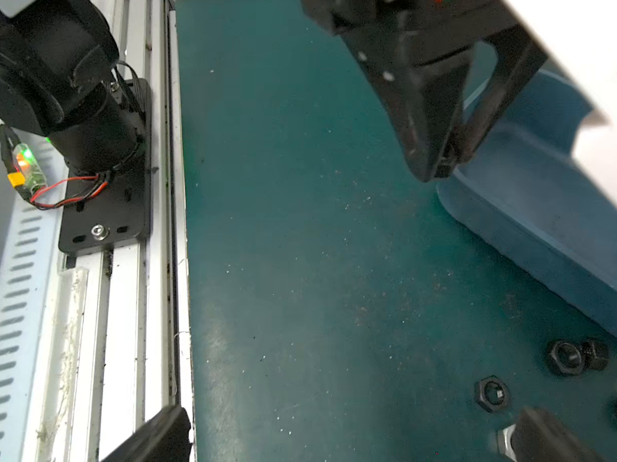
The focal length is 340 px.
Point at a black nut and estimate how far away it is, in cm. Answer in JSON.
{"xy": [564, 356], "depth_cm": 26.9}
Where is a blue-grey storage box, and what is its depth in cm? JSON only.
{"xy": [520, 196], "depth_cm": 34.6}
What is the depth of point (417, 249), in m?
0.32
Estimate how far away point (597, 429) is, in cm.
25.0
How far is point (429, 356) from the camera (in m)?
0.27
